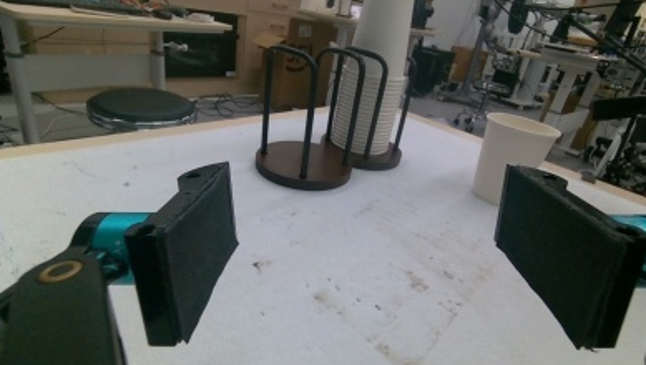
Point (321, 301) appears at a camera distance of 23 cm.
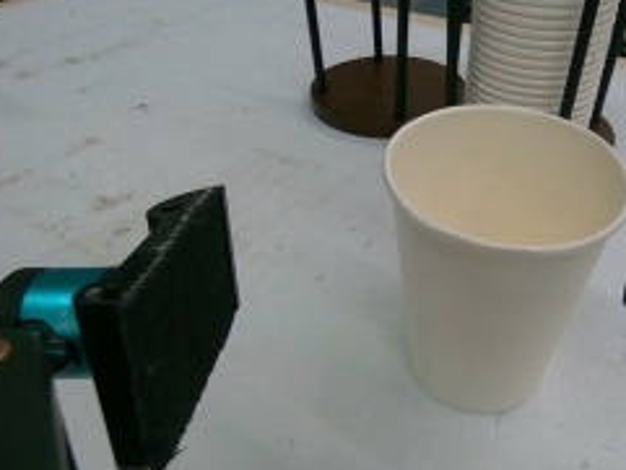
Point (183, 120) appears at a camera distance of 40 cm.
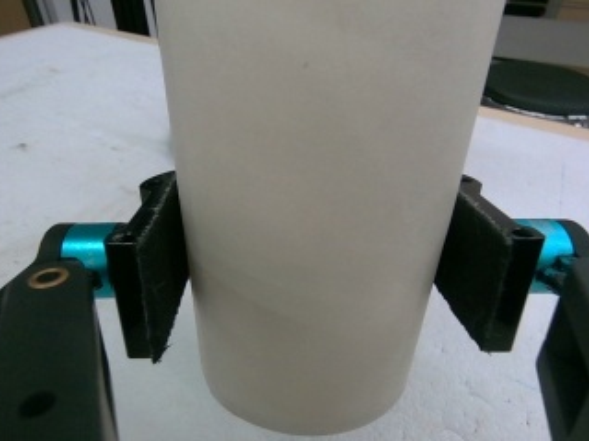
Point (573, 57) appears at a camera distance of 155 cm.
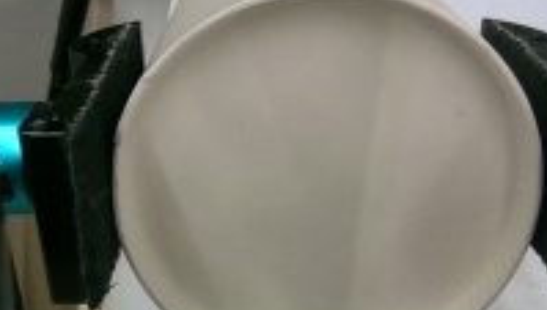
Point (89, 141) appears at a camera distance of 8 cm.
